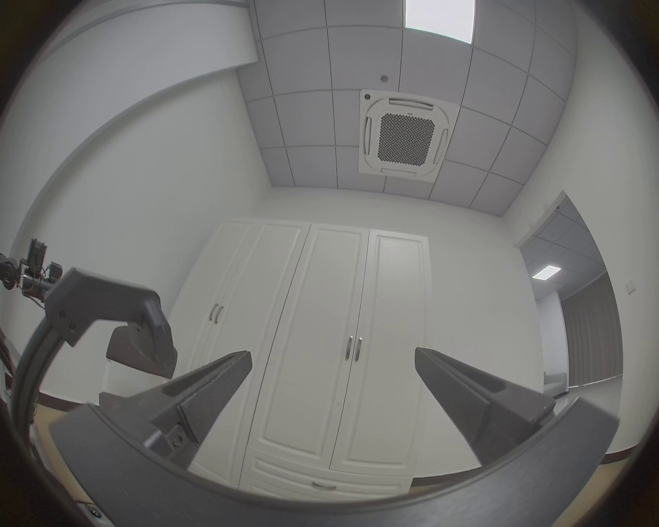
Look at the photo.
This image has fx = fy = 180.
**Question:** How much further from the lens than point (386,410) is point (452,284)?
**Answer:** 0.86 metres

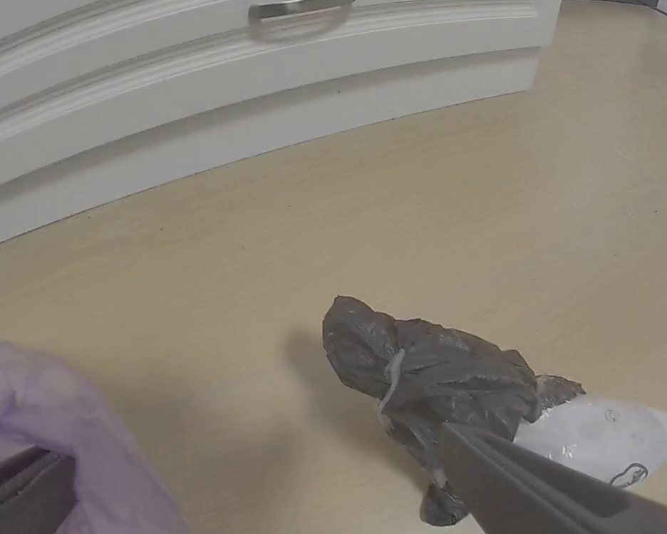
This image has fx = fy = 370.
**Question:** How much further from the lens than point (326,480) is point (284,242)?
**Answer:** 0.12 metres

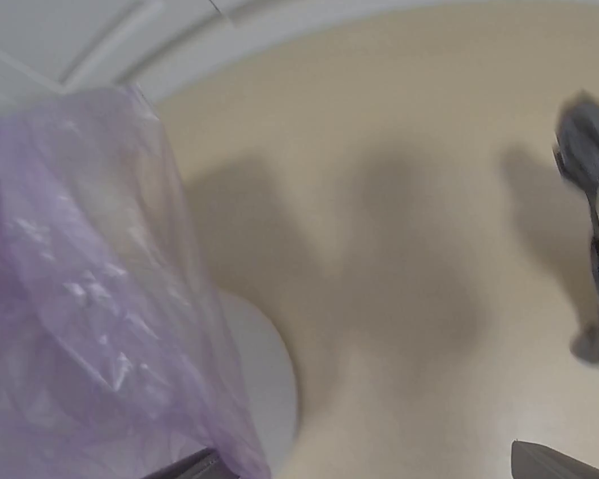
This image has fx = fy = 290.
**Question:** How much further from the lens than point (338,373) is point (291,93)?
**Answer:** 0.14 metres

